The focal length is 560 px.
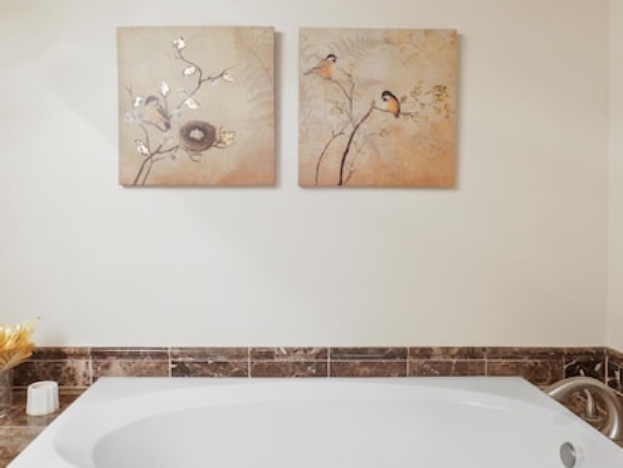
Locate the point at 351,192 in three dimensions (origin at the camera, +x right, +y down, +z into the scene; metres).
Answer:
(0.15, -0.16, 2.11)

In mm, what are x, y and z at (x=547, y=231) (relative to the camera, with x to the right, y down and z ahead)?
(892, -13, 2166)

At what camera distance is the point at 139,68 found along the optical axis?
201 cm

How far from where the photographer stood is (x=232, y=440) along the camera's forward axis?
1923 millimetres

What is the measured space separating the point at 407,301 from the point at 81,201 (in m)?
1.29

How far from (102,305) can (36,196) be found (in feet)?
1.58

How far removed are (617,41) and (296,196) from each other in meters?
1.32

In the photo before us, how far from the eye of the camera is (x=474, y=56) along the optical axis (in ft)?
6.94

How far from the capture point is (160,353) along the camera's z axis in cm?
207

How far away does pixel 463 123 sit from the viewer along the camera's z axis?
2122 millimetres

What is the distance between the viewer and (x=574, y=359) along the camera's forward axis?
85.6 inches

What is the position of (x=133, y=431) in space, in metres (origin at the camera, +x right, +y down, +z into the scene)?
(-0.57, 0.63, 1.77)

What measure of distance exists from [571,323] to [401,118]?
40.0 inches

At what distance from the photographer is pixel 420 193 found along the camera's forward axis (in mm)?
2126

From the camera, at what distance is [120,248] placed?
81.5 inches

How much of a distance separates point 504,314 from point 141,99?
5.22 ft

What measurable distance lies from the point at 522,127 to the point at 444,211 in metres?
0.43

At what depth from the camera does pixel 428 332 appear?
215 cm
